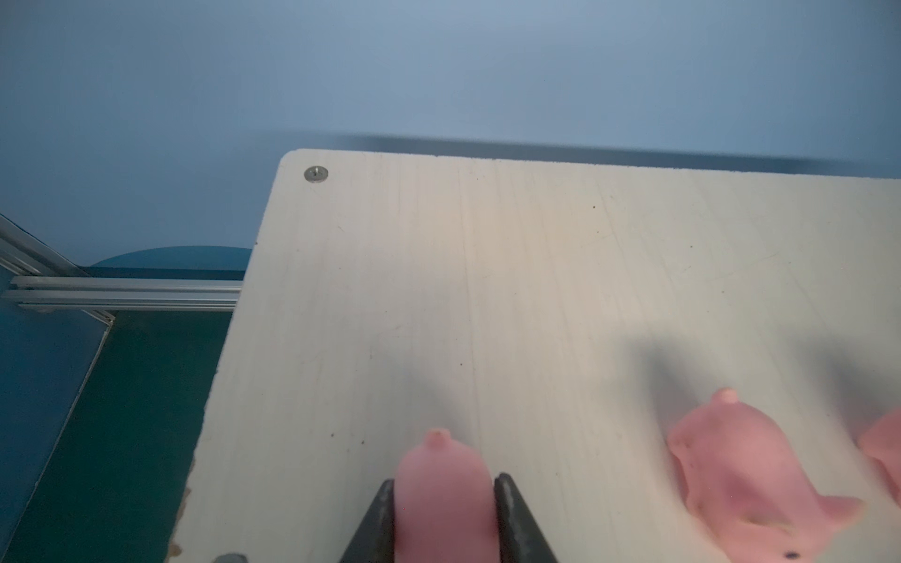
Query: Using pixel coordinates with the origin at the top-left corner, does the small pink plastic toy pig at <761, 509> have a larger x value than the smooth pink pig at <446, 511>? Return JSON.
Result: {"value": "yes"}
Query: If a robot misplaced the small pink plastic toy pig at <761, 509> onto the smooth pink pig at <446, 511>'s location, which direction in the image fixes it, right or left? Return JSON.
Result: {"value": "right"}
